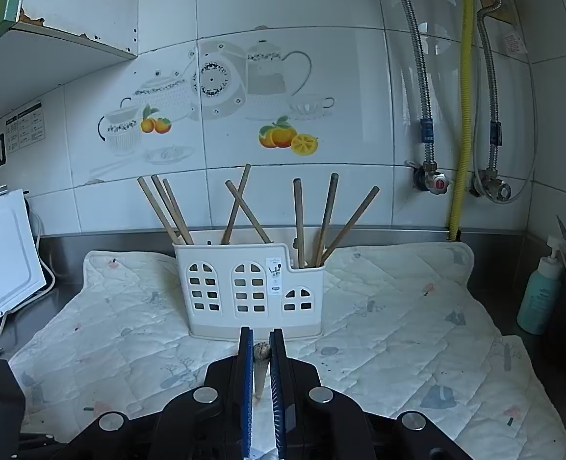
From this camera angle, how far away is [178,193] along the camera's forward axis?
54.4 centimetres

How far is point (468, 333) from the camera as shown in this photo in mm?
373

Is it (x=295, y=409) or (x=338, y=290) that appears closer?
(x=295, y=409)

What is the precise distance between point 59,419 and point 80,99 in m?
0.600

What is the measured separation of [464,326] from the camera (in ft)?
1.286

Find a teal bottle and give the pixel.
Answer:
(540, 294)

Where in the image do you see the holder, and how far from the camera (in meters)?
(252, 291), 0.377 meters

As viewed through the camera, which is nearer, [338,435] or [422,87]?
[338,435]

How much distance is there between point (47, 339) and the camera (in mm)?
366

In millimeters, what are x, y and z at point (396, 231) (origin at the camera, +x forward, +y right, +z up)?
(507, 200, 0)

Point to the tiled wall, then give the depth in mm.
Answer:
(447,108), 452 mm

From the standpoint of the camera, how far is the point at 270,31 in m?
0.446

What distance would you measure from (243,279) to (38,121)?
642mm

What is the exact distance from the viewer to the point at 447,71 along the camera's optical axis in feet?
1.419

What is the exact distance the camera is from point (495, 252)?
19.23 inches

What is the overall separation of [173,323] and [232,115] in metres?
0.363

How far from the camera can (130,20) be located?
421mm

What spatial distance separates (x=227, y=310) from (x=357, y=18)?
0.525m

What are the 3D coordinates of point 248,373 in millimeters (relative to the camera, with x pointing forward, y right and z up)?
(87, -10, -45)

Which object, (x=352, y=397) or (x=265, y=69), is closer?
(x=352, y=397)
